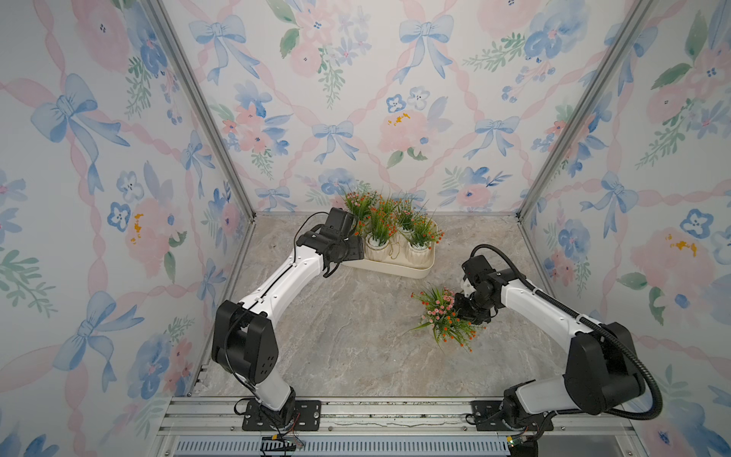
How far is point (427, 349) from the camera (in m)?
0.876
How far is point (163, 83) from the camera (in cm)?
75.2
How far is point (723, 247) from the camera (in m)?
0.546
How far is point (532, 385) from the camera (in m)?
0.626
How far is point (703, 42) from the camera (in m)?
0.584
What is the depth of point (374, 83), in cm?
87.6
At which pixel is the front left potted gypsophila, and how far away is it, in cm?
(423, 230), 98.3 cm
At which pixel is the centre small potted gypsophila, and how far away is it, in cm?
(405, 214), 103.9 cm
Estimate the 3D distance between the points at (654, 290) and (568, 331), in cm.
41.1
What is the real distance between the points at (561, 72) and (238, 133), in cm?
103.3
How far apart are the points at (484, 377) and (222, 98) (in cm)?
116.0
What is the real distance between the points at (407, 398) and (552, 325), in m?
0.458
